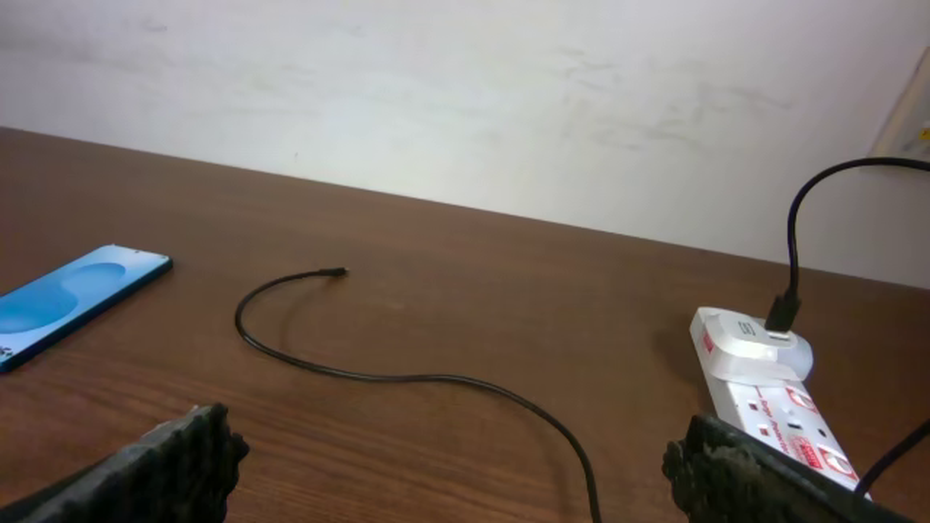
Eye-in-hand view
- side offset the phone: left by 31.6 cm
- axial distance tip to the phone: 23.3 cm
